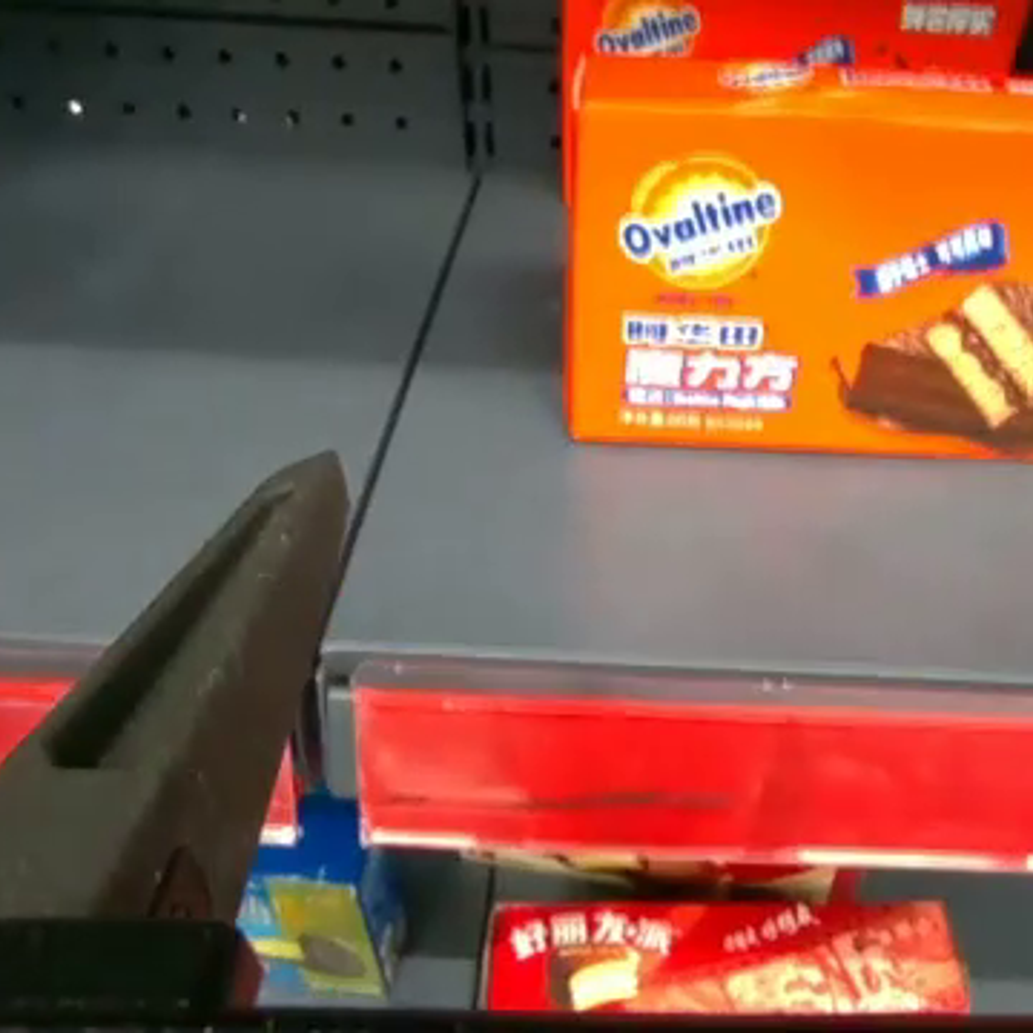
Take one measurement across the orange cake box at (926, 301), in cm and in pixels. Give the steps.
Actual size ≈ 10.6 cm
Endpoints: (919, 453), (937, 72)
Apparent size = √((937 − 919)² + (453 − 72)²) = 381 px
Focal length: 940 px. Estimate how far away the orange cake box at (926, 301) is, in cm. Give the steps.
Depth = focal length × actual size / apparent size = 940 × 10.6 / 381 = 26.2 cm
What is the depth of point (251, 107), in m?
0.417
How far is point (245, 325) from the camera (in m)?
0.324
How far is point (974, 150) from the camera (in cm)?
23.0
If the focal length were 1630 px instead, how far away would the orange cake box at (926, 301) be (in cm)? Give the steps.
Depth = focal length × actual size / apparent size = 1630 × 10.6 / 381 = 45.3 cm
